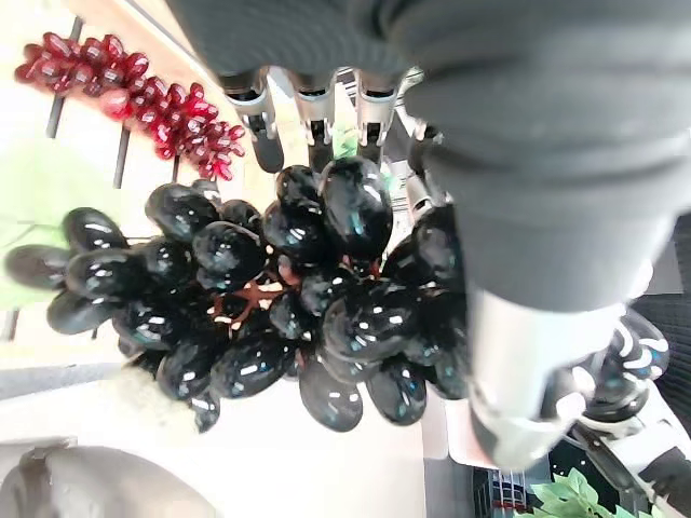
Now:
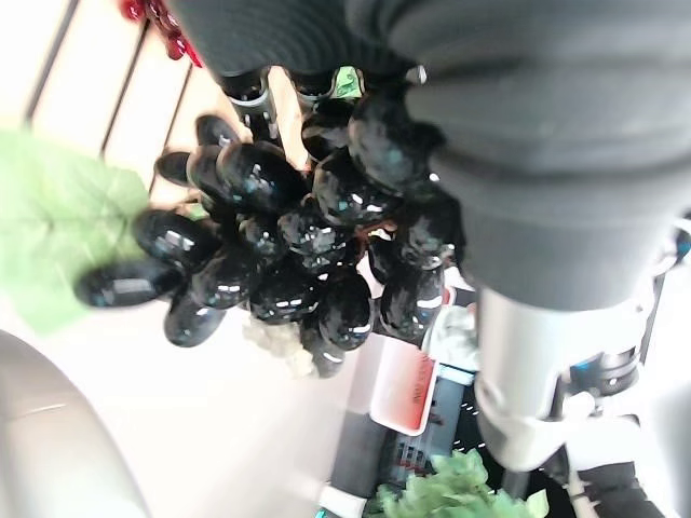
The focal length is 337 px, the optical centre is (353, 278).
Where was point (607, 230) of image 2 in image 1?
on the gripper
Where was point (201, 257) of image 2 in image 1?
moved
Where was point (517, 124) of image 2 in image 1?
on the gripper
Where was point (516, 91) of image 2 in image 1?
on the gripper
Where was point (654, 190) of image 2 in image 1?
on the gripper
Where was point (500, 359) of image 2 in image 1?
on the gripper
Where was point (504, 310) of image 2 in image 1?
on the gripper
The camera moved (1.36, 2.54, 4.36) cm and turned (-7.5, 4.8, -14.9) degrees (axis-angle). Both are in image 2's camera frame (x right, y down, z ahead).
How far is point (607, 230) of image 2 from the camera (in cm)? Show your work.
Match in image 1: it moves with the camera, so can't triangulate
Depth by eye ≈ 4.8 cm
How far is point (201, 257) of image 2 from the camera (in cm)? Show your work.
Match in image 1: it moved, so can't triangulate
Depth by eye ≈ 11.3 cm
